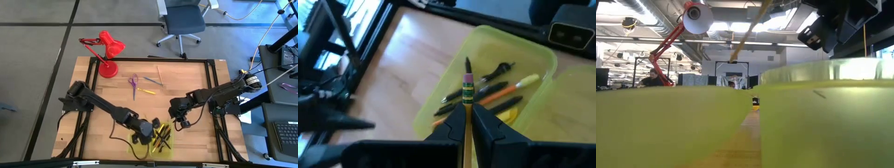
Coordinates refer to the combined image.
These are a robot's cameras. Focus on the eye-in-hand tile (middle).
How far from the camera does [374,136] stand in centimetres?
36.5

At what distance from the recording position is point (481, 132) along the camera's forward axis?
0.072m

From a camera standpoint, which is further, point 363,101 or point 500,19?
point 363,101

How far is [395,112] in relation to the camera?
34.7cm

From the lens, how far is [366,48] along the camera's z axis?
0.434 m

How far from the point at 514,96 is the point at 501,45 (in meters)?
0.089

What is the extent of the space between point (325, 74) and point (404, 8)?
1.137 feet

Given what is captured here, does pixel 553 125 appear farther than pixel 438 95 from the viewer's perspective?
No

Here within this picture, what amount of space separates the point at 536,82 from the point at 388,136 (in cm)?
31.6

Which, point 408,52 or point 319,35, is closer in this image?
point 408,52

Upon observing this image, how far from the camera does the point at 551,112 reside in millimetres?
204

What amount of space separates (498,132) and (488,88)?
0.180 metres

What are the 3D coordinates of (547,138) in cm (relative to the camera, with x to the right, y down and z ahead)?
(13.3, 7.0, 20.0)

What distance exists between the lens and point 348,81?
0.439 meters

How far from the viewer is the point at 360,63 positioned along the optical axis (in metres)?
0.434

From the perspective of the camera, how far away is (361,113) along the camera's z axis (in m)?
0.409

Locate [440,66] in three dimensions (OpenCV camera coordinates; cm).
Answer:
(-1.6, -4.1, 31.5)

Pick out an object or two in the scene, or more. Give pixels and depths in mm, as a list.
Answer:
- yellow pencil (467, 93): 95 mm
